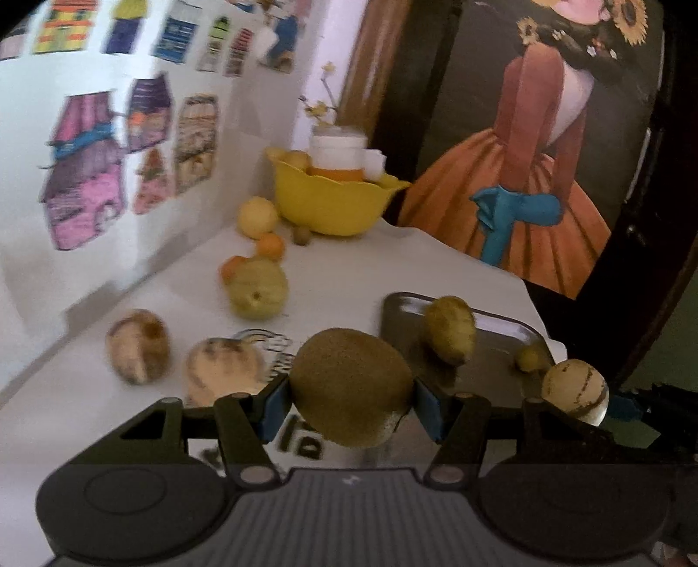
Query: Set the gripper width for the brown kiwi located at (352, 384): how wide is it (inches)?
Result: Something like 2.2 in.
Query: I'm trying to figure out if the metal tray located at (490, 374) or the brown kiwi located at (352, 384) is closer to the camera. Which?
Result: Pretty sure it's the brown kiwi.
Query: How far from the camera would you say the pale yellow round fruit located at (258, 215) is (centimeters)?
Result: Depth: 38.9 cm.
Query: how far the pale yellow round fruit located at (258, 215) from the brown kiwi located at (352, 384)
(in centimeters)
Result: It's about 31.9 cm.
